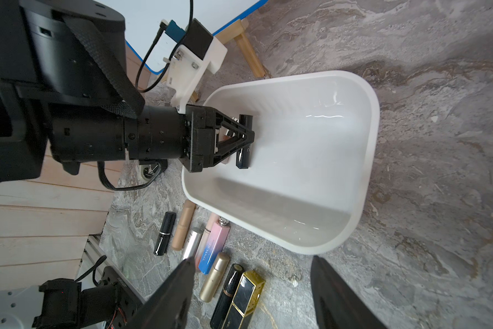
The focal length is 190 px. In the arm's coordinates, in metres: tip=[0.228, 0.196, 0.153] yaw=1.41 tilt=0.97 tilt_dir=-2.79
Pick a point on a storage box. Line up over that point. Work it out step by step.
Storage box: pixel (370, 160)
Where the gripper would land: (330, 251)
Offset right in the image ≈ 0.056 m
Offset up in the image ≈ 0.068 m
Image right, in the arm's axes = (cos(yaw), sin(yaw)) = (cos(1.41), sin(1.41)) = (0.160, 0.987)
Image up, in the arm's axes = (-sin(yaw), cos(yaw)) = (-0.987, 0.160)
Move = offset right * image right + offset up * image up = 0.056 * (0.160, 0.987) + 0.068 * (-0.987, 0.160) = (-0.058, 0.066) m
Target = tip + move = (0.228, 0.196) + (-0.058, 0.066) = (0.170, 0.262) m
Distance to move = sqrt((-0.058)^2 + 0.066^2) = 0.088 m
Lined up before moving (within 0.02 m)? 0.088 >= 0.02, so no
